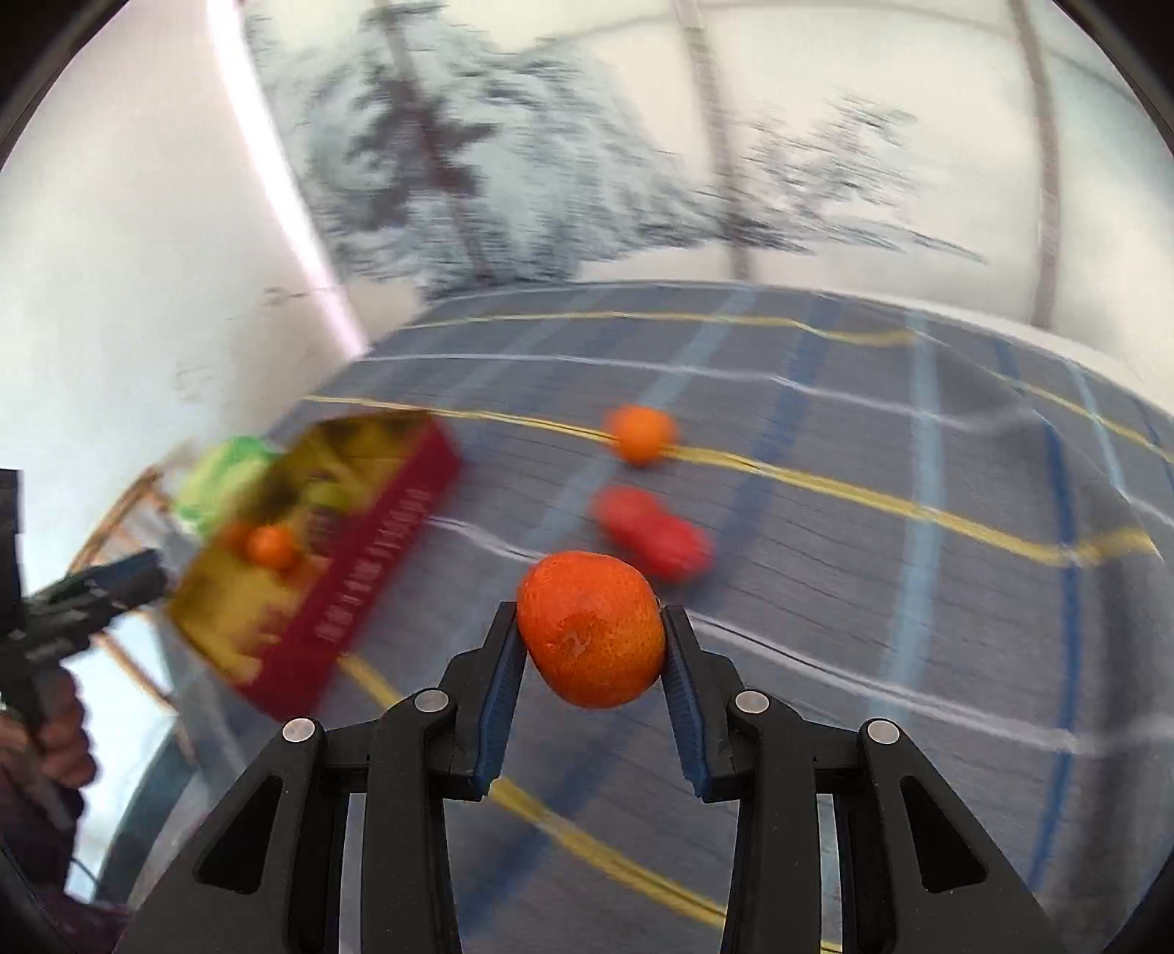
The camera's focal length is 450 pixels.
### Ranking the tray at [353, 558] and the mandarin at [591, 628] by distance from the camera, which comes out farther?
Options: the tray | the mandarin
the tray

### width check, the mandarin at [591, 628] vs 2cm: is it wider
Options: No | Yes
Yes

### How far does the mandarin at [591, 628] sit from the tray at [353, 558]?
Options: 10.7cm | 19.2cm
19.2cm

